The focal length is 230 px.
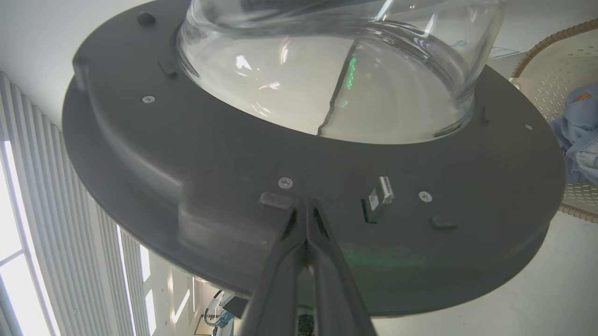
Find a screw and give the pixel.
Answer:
(285, 183)

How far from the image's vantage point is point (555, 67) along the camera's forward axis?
0.323m

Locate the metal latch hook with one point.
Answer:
(378, 198)

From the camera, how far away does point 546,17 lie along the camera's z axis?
0.321 meters

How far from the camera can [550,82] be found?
333 millimetres
